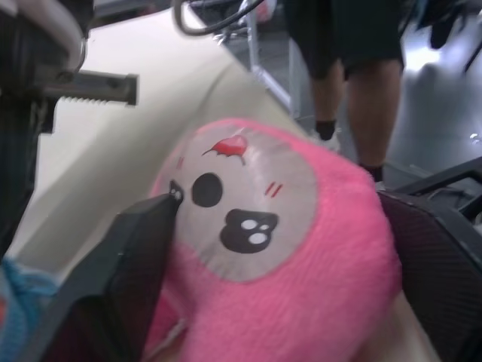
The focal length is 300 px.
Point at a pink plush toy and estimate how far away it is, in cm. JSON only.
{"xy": [287, 248], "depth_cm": 7.1}
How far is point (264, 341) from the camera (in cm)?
6.5
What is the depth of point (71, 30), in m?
0.117
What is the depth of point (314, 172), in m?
0.083
